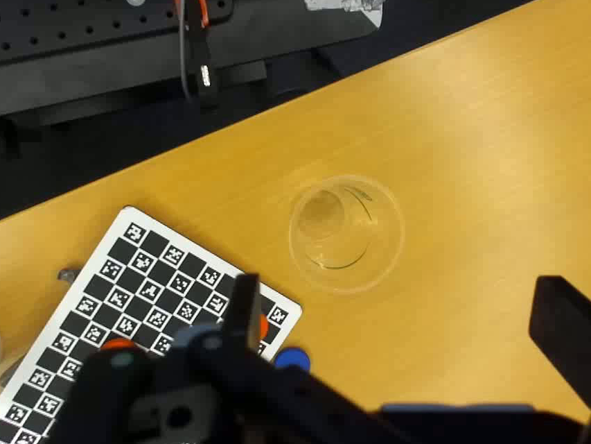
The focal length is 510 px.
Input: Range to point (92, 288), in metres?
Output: Estimated at 0.461 m.
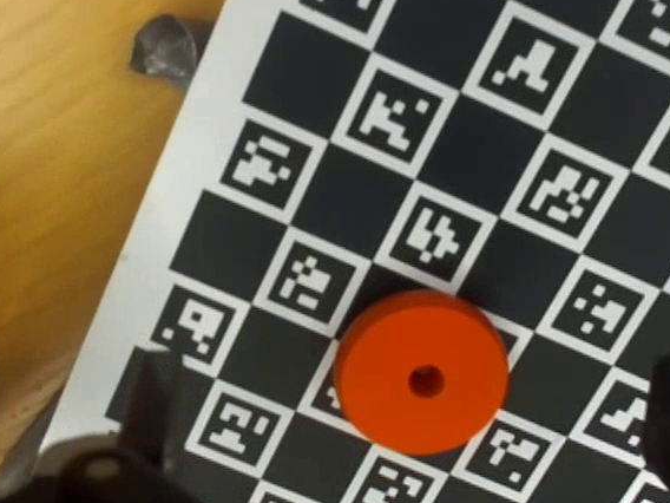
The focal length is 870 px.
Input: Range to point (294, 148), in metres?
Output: Estimated at 0.181 m.
